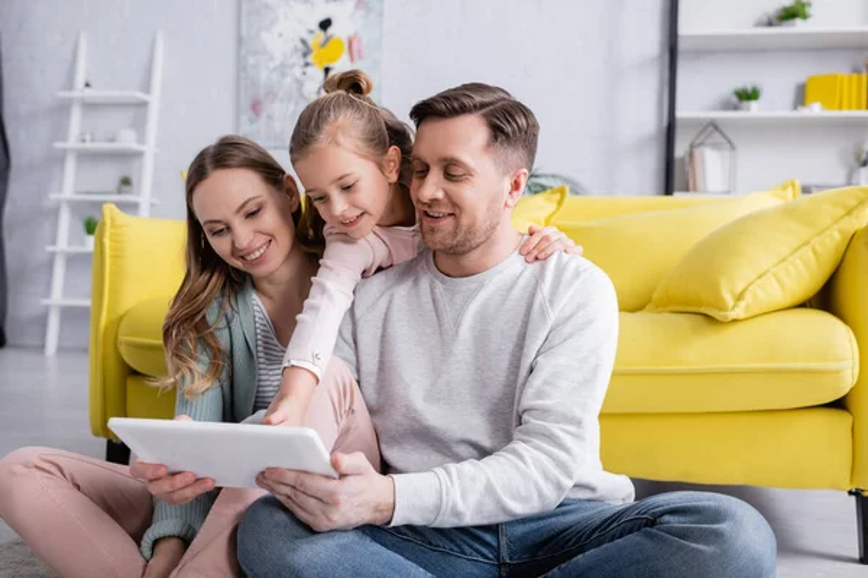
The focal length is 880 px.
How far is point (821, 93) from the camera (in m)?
4.297
